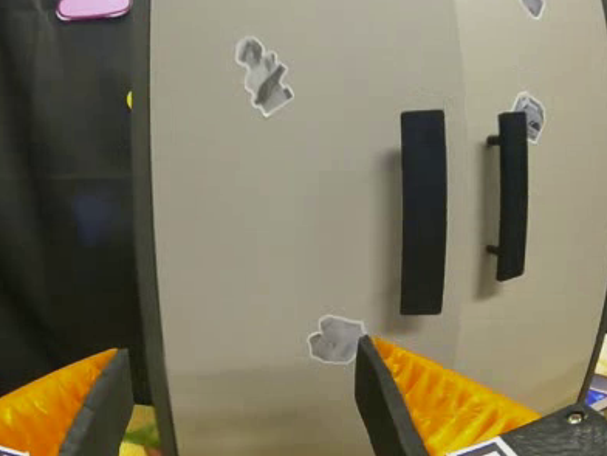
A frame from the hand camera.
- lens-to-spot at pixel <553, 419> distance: 4 inches
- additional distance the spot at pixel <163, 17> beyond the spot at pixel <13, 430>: 4 inches
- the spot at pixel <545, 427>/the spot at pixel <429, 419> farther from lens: The spot at pixel <429, 419>
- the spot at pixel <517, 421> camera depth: 4 inches
